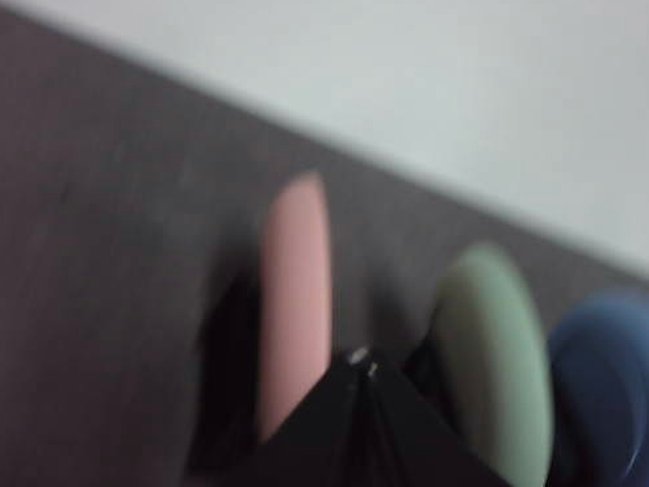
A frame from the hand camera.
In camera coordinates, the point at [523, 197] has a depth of 88.5 cm.
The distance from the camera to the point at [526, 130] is 80.4 cm.
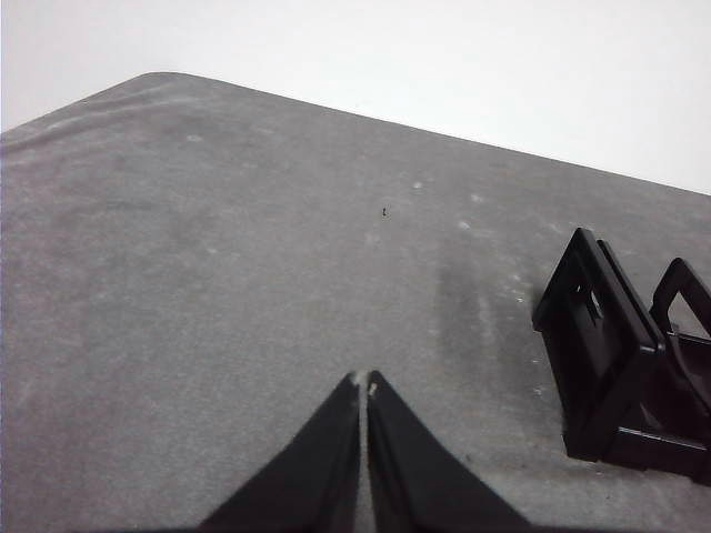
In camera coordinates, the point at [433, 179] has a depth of 56.4 cm.
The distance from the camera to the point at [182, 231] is 37.7 cm.
